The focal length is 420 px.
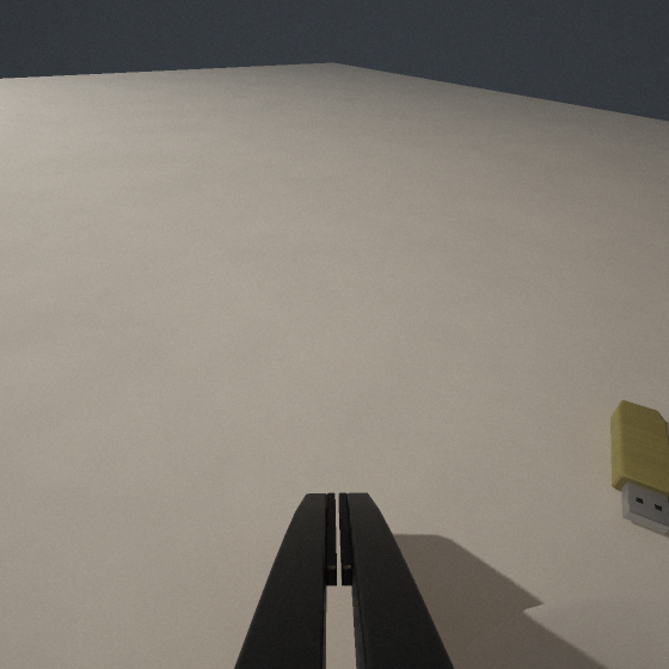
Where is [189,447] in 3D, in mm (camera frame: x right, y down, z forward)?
(-54, 42, 155)

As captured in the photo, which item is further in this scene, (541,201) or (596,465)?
(541,201)

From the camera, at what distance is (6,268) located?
9.88 inches

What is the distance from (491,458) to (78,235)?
292 millimetres

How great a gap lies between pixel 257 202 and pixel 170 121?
0.32 meters

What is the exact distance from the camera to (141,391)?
0.18 m

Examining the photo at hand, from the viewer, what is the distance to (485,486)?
0.477ft

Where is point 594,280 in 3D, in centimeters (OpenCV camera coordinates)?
(16.2, -3.4, 26.1)

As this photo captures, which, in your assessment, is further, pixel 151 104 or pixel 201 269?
pixel 151 104

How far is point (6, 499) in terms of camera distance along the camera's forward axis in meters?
0.14

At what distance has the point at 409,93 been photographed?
0.81 metres

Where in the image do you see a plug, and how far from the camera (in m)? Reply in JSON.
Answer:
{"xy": [640, 464], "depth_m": 0.145}

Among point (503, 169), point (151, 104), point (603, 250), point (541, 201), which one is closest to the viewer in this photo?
point (603, 250)

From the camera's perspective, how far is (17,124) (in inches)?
20.65

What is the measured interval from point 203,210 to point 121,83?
684 mm

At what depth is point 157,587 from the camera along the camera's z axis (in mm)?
118

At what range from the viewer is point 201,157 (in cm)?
44.1

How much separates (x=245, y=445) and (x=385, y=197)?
0.894ft
